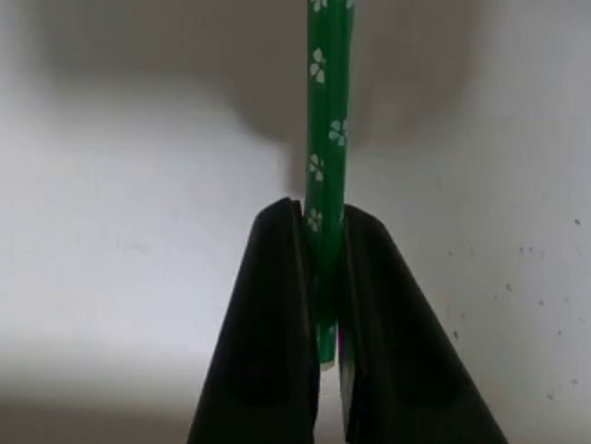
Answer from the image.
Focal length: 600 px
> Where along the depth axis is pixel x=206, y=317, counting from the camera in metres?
0.168
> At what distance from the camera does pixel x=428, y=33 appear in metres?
0.132
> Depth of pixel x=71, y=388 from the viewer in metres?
0.181
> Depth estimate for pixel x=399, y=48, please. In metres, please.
0.134
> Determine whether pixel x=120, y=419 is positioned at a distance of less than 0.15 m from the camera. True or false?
False.
